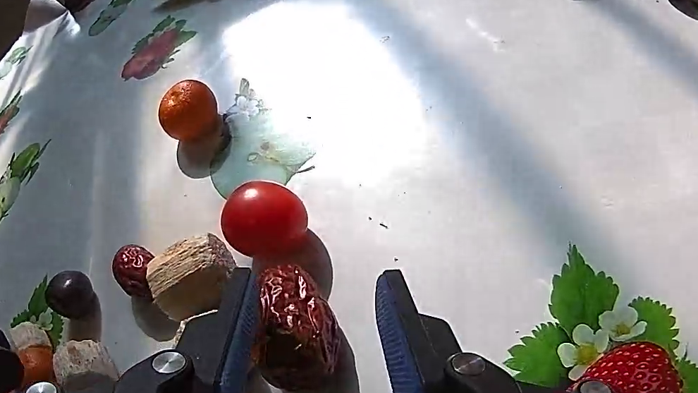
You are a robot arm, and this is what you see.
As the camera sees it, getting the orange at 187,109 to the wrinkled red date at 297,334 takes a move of 60 millimetres to the right, 80 millimetres down and 95 millimetres back.
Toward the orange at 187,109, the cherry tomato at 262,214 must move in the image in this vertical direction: up.
